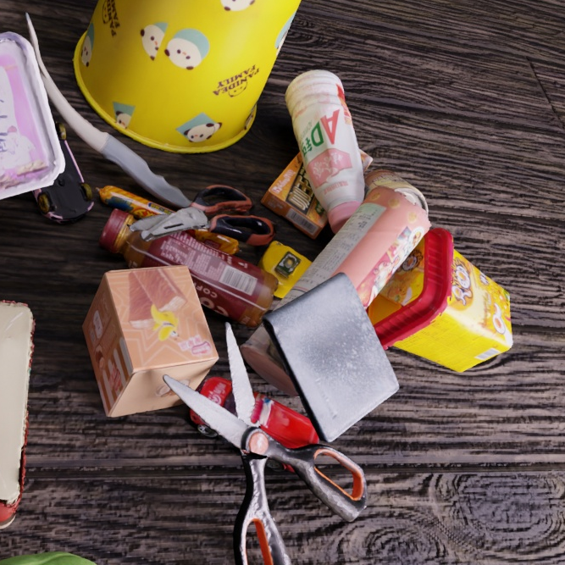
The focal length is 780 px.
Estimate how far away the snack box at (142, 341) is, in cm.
67.3
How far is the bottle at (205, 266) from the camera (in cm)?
75.6
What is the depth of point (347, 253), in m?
0.707
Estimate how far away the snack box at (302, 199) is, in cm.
90.6
